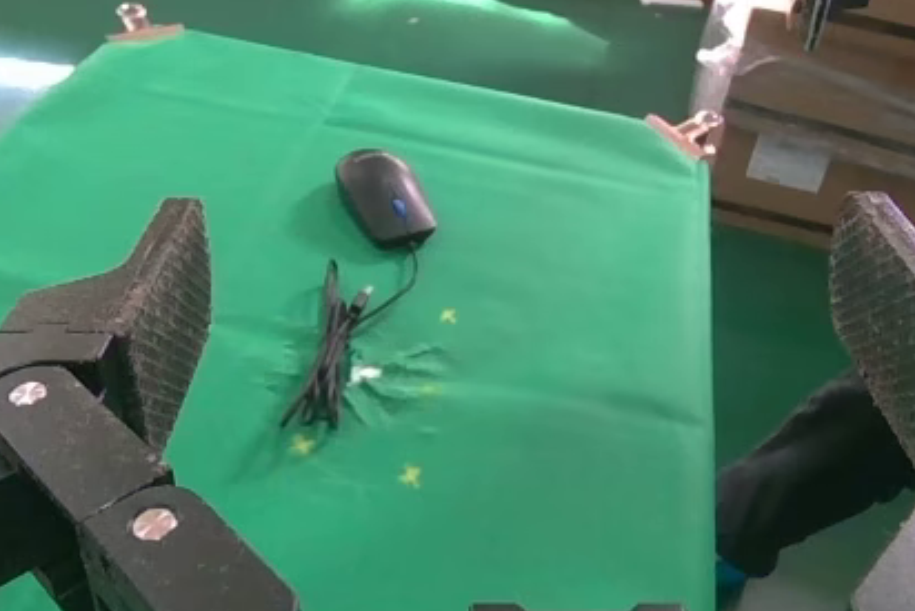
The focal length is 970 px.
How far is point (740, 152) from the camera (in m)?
1.859
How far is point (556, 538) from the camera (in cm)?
53.6
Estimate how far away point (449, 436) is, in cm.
59.1
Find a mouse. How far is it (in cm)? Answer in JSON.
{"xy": [383, 192], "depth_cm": 74.4}
